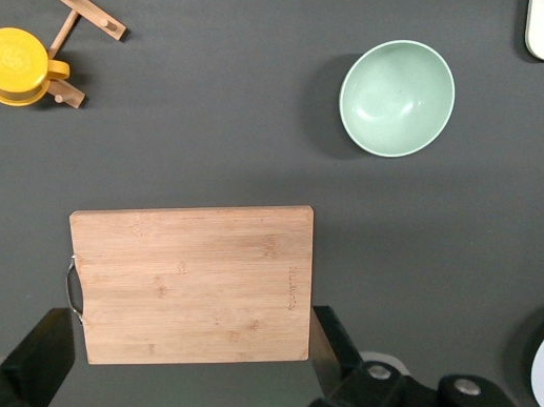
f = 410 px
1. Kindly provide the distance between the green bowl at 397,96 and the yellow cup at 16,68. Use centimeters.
It's about 44.5 centimeters.
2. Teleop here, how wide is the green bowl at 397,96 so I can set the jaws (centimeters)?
Something like 13.1 centimeters.
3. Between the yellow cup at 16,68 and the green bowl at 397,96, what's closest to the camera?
The yellow cup is in front.
